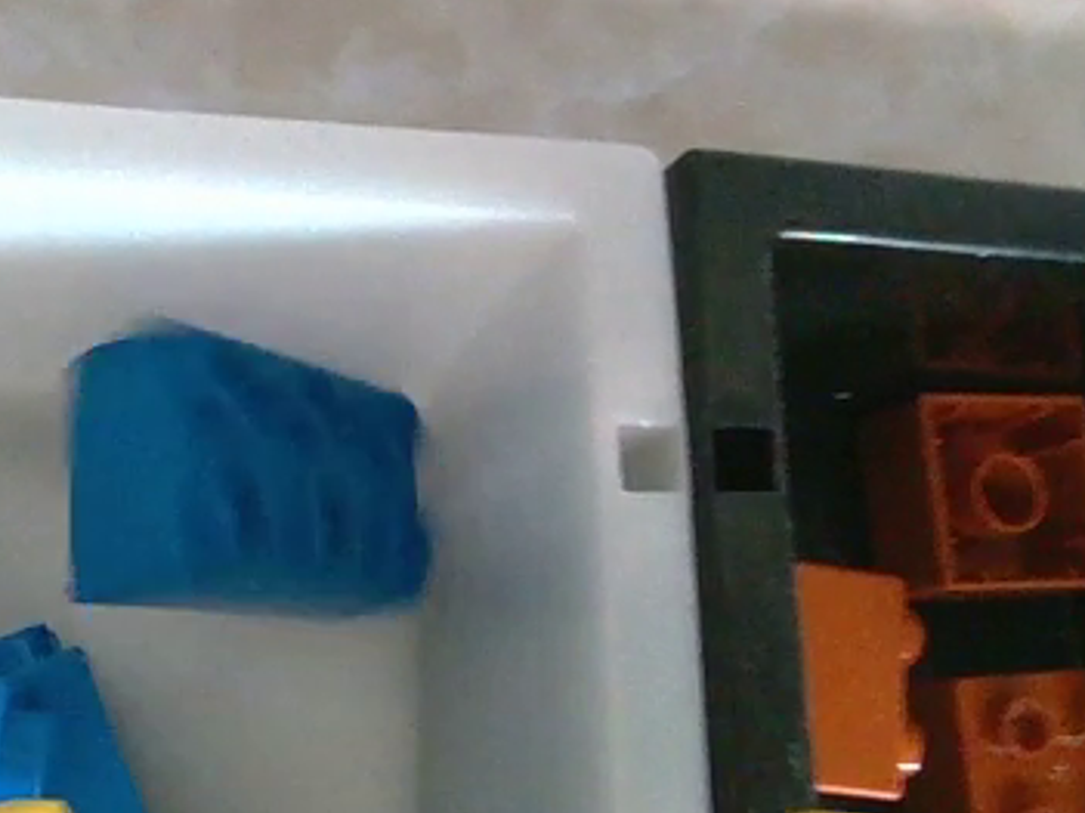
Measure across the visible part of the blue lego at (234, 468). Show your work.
Actual size ≈ 4.6 cm
Opposite edges: (72, 460), (418, 479)
Size in pixels = √((418 − 72)² + (479 − 460)²) = 347 px
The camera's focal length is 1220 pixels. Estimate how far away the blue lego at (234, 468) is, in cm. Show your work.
Distance from the camera = focal length × actual size / size in pixels = 1220 × 4.6 / 347 = 16.2 cm
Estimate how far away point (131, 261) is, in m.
0.131
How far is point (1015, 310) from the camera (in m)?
0.156
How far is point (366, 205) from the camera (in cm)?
12.4
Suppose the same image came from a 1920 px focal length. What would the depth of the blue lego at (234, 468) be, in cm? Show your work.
Distance from the camera = focal length × actual size / size in pixels = 1920 × 4.6 / 347 = 25.5 cm
